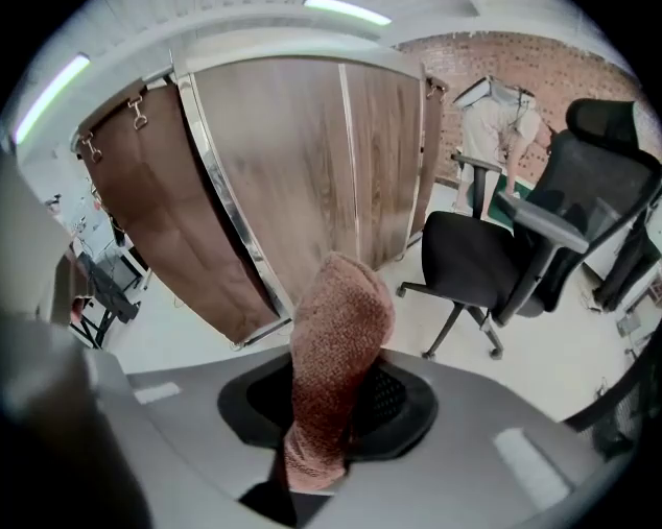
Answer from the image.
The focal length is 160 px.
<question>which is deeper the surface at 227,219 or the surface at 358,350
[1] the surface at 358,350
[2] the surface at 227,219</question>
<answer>[2] the surface at 227,219</answer>
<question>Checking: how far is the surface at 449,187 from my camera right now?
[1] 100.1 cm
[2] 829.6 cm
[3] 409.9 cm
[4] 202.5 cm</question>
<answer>[4] 202.5 cm</answer>
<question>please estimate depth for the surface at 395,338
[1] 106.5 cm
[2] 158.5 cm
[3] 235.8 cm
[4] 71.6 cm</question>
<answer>[4] 71.6 cm</answer>
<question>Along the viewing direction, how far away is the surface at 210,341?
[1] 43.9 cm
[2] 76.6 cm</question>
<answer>[2] 76.6 cm</answer>
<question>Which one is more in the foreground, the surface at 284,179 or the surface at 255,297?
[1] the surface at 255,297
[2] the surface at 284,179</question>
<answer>[2] the surface at 284,179</answer>
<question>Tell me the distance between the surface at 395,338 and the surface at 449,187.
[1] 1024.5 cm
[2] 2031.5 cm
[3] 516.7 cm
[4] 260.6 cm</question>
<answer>[4] 260.6 cm</answer>
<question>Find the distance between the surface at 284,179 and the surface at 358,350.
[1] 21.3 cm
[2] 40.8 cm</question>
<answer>[2] 40.8 cm</answer>
